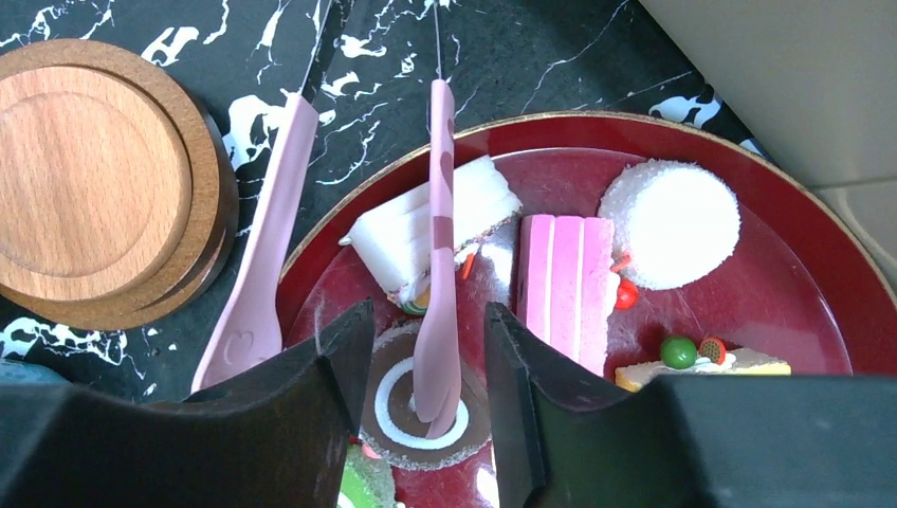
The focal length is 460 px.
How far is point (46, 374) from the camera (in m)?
0.205
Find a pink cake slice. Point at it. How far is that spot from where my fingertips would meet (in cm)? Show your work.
Where the fingertips would meet: pixel (425, 313), depth ≈ 14.9 cm
Pink cake slice: pixel (568, 280), depth ≈ 18.3 cm
Ahead = object depth - fingertip depth = 18.3 - 14.9 = 3.4 cm
Right of the fingertips ≈ 5.5 cm
Down from the fingertips ≈ -0.9 cm
Straight-line distance = sqrt(ahead^2 + right^2 + down^2) = sqrt(3.4^2 + 5.5^2 + (-0.9)^2) = 6.5 cm
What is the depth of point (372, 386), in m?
0.178
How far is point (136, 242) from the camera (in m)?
0.172
